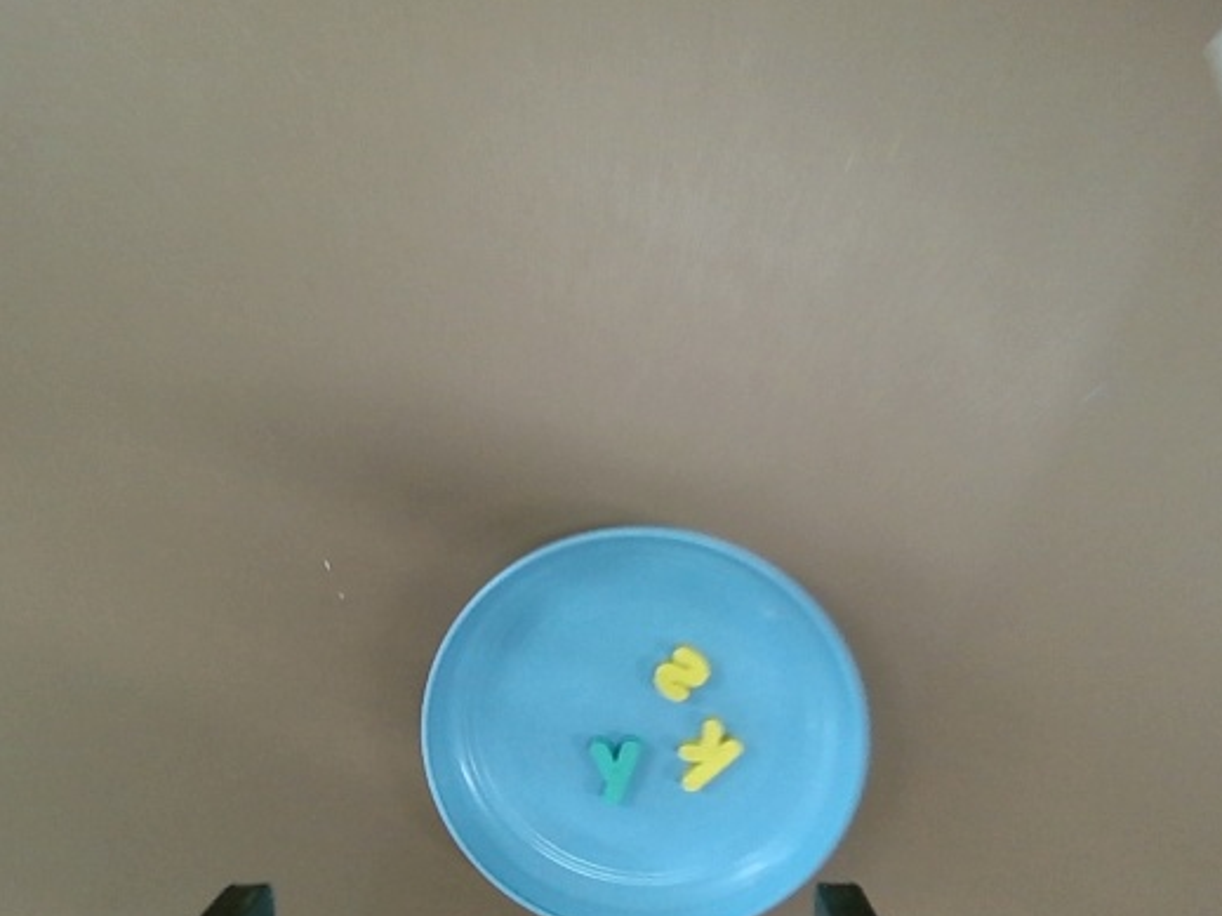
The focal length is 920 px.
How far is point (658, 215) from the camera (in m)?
0.382
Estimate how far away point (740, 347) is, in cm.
39.2
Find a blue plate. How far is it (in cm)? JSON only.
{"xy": [542, 676], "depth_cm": 42.3}
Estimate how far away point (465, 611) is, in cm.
39.8
